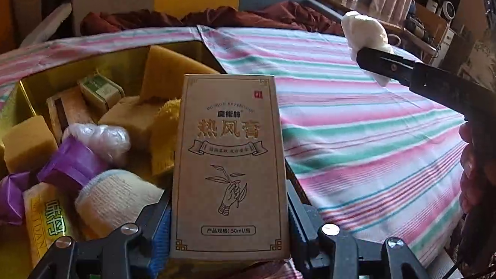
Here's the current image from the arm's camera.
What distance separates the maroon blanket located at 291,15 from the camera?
It's roughly 68.8 centimetres from the lens.
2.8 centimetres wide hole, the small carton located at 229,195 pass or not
No
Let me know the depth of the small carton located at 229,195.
About 9.6 centimetres from the camera.
